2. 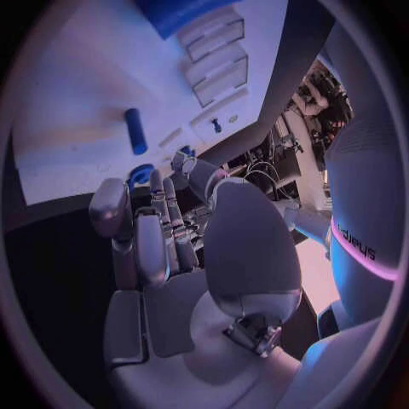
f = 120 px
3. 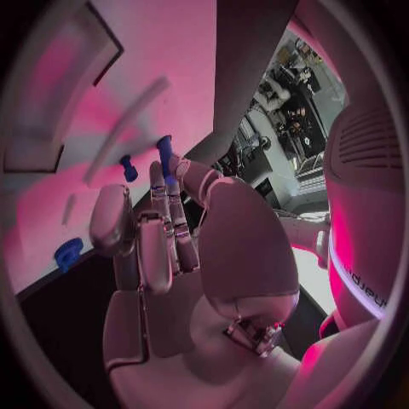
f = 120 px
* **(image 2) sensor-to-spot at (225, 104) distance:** 162 mm
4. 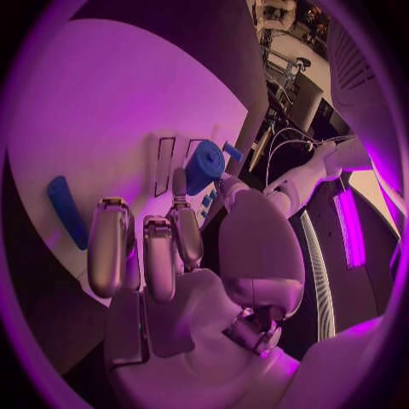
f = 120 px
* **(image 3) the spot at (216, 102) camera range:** 143 mm
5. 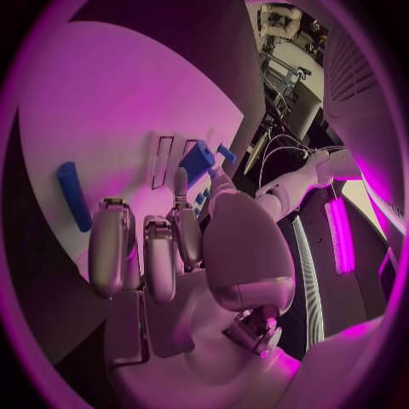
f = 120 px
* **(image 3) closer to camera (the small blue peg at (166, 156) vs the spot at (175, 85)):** the spot at (175, 85)
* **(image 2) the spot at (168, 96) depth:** 109 mm
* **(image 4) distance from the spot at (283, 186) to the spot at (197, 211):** 279 mm
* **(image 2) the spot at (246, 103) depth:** 186 mm
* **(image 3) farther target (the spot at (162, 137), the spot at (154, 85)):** the spot at (162, 137)
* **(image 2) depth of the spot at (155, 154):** 215 mm
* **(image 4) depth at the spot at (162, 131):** 100 mm
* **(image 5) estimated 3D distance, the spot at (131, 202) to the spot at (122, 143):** 64 mm
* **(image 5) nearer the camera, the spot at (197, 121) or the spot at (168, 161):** the spot at (168, 161)
